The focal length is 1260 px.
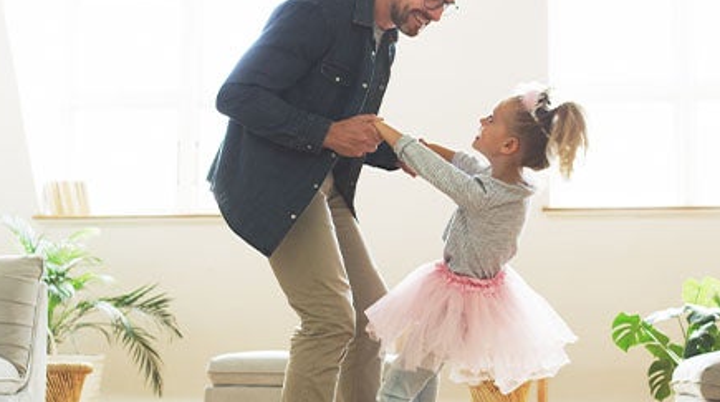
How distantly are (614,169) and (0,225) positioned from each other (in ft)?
10.5

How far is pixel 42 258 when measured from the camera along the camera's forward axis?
448cm

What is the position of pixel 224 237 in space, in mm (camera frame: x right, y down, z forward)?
(-684, 183, 6332)

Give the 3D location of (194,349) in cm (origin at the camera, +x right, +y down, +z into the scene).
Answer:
(-84, 75, 637)

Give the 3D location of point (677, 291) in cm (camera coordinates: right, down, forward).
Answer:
(153, 44, 605)

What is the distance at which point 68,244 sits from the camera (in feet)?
20.0

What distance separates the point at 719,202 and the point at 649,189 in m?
0.35

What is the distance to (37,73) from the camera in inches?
258

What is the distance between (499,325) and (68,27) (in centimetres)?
457

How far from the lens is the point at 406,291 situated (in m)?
2.86

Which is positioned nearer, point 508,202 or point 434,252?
point 508,202

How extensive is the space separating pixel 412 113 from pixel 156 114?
1547 millimetres

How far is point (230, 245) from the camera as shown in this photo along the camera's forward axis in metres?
6.33

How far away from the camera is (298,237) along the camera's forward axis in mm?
2716

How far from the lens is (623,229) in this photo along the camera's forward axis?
19.9ft

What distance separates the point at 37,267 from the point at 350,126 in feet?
6.99

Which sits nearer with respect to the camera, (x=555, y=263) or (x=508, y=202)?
(x=508, y=202)

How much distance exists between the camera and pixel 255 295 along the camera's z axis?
6.32 m

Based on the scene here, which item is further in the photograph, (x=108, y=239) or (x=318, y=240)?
(x=108, y=239)

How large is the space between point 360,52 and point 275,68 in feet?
0.79

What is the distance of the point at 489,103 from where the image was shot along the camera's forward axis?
19.9 feet
